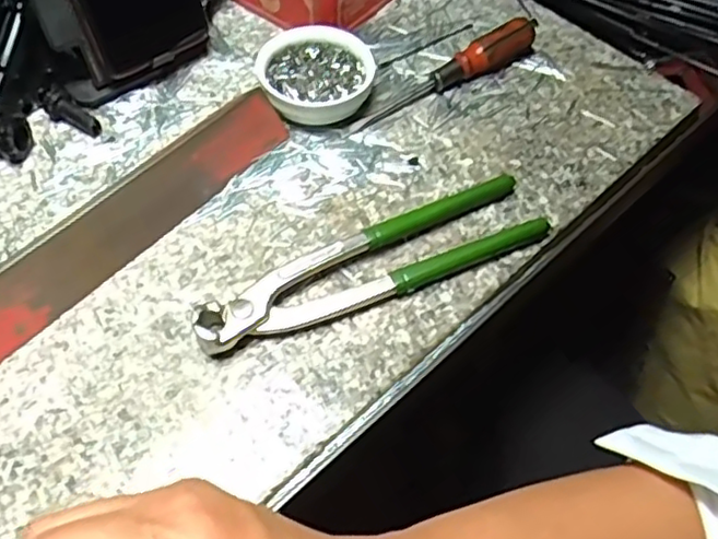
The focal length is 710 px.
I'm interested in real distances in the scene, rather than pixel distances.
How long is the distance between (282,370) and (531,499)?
14.6 centimetres

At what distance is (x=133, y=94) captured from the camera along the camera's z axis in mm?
463

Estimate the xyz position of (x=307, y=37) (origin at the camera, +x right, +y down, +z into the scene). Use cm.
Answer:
(-3.4, -15.2, 46.4)

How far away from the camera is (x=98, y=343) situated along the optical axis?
0.359 meters

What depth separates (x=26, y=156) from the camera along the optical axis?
16.83 inches

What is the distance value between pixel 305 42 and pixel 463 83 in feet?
0.360

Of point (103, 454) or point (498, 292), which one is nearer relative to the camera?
point (103, 454)

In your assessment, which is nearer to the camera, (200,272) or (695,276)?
(200,272)

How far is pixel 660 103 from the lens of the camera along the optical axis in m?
0.475

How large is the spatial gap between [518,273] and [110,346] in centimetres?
22.2

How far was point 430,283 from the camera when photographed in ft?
1.272

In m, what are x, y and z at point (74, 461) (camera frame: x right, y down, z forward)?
(-0.130, 0.088, 0.325)

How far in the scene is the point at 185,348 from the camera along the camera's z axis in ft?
1.180

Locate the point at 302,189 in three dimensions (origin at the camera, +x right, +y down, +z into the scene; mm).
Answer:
(-34, -47, 422)

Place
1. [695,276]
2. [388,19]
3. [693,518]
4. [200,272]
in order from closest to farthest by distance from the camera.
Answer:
[693,518] < [200,272] < [388,19] < [695,276]

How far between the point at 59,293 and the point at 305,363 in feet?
0.439

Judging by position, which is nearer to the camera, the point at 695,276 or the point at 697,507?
the point at 697,507

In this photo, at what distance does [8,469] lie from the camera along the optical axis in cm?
32.2

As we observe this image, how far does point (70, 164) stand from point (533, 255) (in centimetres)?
28.0

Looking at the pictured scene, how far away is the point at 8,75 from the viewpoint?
43.0 centimetres

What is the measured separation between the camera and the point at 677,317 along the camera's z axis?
692 millimetres

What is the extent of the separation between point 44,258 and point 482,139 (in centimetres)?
26.7

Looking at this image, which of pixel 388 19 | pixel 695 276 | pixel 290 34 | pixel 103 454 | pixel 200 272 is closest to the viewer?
pixel 103 454
